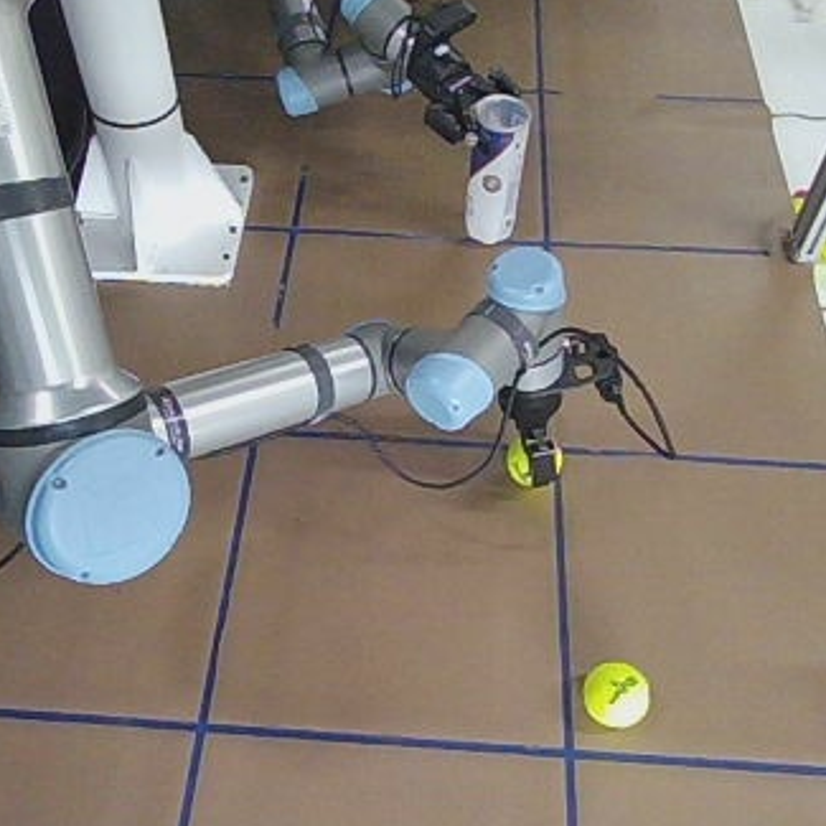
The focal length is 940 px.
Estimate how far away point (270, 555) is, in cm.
114.7
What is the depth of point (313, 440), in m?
1.242
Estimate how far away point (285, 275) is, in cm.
142.2
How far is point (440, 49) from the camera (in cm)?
130.2
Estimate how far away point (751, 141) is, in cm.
162.0
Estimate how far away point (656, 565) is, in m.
1.135
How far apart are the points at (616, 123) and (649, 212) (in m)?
0.235
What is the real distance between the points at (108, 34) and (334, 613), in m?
0.766
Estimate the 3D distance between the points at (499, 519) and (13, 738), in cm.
61.1
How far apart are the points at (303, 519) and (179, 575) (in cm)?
16.6
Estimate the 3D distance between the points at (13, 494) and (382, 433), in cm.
64.6
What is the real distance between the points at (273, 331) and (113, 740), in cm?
61.2
